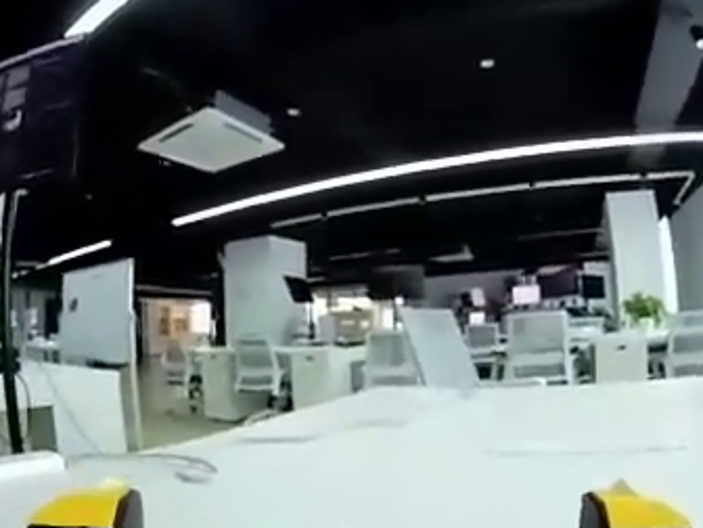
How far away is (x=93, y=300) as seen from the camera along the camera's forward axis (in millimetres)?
2441

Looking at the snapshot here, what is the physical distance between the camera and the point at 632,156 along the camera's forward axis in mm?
4110

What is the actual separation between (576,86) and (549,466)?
3.44 metres

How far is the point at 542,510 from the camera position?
33.6 centimetres

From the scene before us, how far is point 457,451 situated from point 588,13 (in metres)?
2.83

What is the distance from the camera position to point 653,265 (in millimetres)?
4545

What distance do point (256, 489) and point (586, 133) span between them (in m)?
4.34

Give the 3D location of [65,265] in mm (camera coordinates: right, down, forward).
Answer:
(-3479, -52, 4581)

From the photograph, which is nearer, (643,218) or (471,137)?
(471,137)

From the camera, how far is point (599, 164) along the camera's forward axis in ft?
14.44

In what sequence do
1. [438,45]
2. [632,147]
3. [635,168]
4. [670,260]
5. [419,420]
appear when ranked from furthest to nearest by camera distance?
1. [670,260]
2. [635,168]
3. [632,147]
4. [438,45]
5. [419,420]

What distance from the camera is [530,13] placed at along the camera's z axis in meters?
2.29

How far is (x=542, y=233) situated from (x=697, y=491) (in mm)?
5463

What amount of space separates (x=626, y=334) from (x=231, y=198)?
161.29 inches

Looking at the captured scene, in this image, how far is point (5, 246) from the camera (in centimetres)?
86.3

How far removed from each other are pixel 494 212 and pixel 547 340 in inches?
109.33

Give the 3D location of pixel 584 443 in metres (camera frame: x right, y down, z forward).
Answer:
(0.332, 0.249, 0.526)

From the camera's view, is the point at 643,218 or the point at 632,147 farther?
the point at 643,218

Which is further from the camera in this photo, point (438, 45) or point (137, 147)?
point (137, 147)

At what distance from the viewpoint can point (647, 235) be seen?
15.148 ft

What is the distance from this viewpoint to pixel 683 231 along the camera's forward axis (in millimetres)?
4706

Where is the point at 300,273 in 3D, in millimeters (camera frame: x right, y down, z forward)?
(-603, 108, 5184)

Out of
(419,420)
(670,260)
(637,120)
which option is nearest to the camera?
(419,420)
